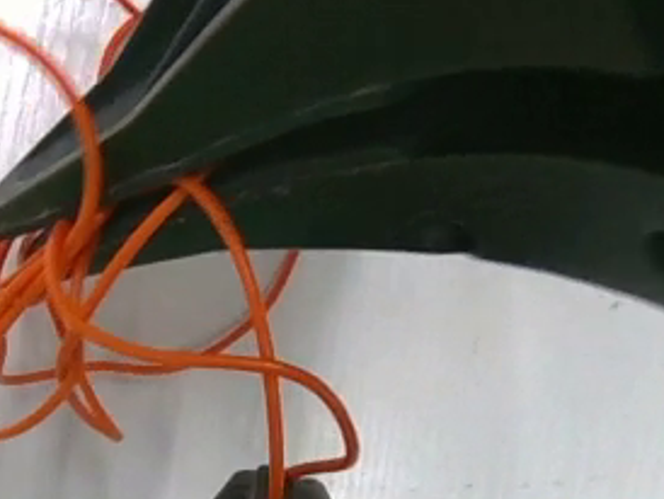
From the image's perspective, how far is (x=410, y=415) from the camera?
201mm

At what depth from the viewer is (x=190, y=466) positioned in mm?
186

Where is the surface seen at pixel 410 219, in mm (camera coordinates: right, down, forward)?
(9, -3, 117)

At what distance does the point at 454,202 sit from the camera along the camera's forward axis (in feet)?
0.363

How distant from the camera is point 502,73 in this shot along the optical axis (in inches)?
3.98

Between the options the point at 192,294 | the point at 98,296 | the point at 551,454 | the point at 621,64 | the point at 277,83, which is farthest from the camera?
the point at 551,454

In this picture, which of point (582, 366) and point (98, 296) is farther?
point (582, 366)

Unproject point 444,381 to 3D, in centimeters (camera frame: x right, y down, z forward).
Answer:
(2.4, 2.9, 20.4)

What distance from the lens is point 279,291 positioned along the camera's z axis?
19.5cm

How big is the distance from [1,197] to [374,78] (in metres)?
0.077

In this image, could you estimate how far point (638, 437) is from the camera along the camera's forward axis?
0.217m

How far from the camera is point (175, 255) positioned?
139 millimetres

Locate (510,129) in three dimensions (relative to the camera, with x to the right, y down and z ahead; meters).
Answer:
(0.018, -0.012, 0.100)

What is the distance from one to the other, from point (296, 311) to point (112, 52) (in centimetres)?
6.2

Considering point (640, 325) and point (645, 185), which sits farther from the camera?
point (640, 325)

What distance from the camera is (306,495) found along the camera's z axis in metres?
0.128

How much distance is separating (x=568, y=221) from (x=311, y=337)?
0.334ft

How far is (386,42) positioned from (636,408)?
0.490 feet

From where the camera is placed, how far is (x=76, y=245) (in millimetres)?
141

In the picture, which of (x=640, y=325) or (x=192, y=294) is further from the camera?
(x=640, y=325)

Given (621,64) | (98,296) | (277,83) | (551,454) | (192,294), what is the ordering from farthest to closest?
1. (551,454)
2. (192,294)
3. (98,296)
4. (277,83)
5. (621,64)
